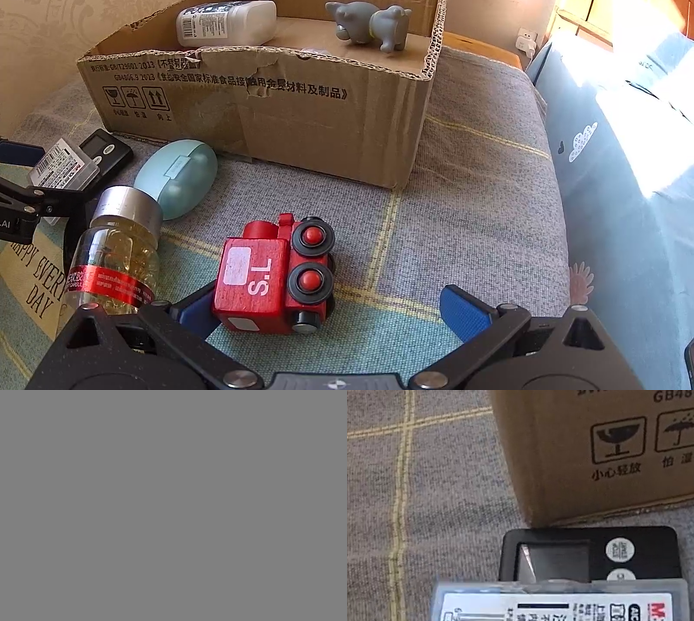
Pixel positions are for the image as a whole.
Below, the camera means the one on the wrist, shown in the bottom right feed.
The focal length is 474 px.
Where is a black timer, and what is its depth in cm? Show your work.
Position in the image: (592, 551)
Opposite edges: (500, 556), (679, 553)
Size in the image = √((679 - 500)² + (556 - 553)²) = 179 px
True size ≈ 6.9 cm
Distance = focal length × true size / size in the image = 474 × 6.9 / 179 = 18.3 cm
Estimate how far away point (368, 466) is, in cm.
22.7
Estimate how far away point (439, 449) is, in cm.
23.7
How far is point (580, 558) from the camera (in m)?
0.18
